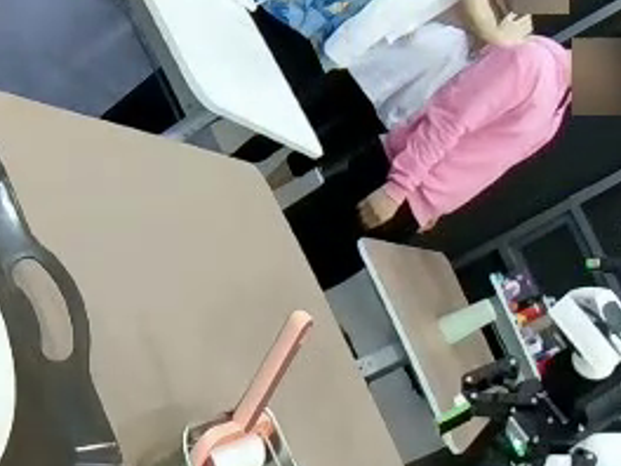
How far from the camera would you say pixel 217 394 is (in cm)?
80.8

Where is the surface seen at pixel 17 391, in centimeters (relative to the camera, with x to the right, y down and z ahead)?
(-19.6, 10.7, 54.5)

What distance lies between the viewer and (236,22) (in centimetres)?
182.0

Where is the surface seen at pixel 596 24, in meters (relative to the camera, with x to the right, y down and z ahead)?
(1.401, -1.007, 3.922)

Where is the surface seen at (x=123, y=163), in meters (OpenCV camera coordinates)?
(-0.195, -0.075, 0.885)

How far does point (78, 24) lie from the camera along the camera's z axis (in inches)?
123.81

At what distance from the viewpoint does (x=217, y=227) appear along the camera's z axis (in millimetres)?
1030

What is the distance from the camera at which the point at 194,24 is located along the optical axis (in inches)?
59.43

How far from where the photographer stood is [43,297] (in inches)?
25.04

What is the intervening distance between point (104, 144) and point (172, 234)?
0.121 metres

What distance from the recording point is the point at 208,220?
3.348 ft

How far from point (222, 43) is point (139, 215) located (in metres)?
0.820

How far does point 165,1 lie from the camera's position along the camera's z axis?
142.8 cm

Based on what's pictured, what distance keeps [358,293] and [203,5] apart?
98.9 centimetres

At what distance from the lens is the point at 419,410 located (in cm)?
225.5
